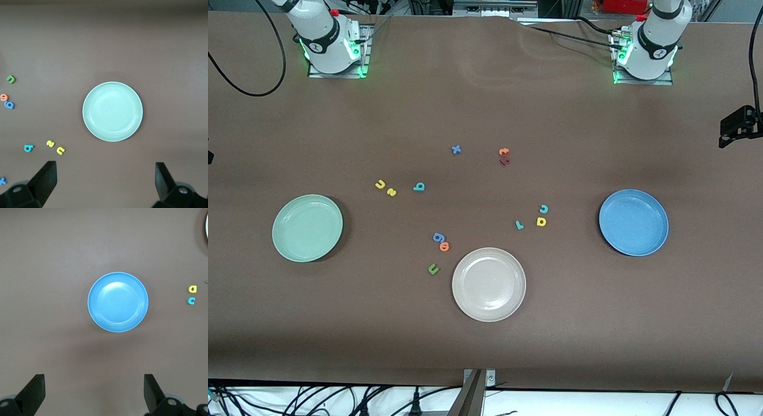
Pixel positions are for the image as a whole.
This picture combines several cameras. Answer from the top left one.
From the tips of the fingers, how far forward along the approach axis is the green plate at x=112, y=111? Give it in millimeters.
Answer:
412 mm
